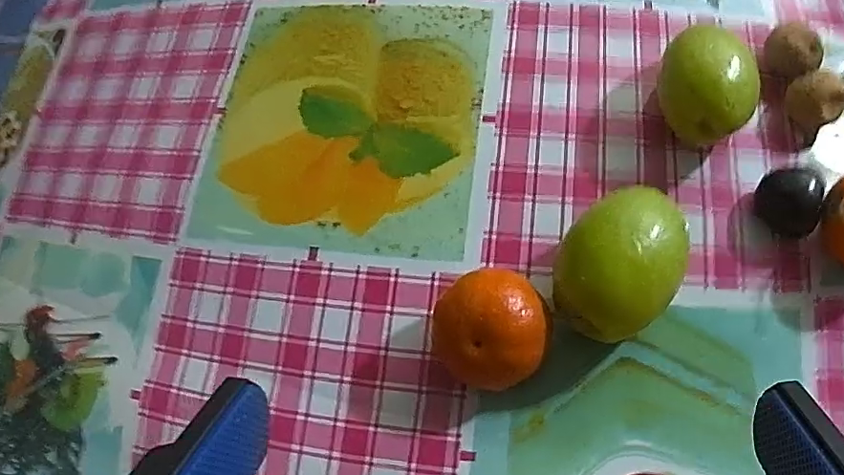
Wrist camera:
To find the green fruit at pixel (621, 260) in a copy of this photo flipped top-to-bottom, should you look on the left or right?
=> right
Which sideways nudge to the orange at pixel (488, 315) is the risky one with the green fruit at pixel (621, 260) nearby, right or left from the camera's view?
=> right
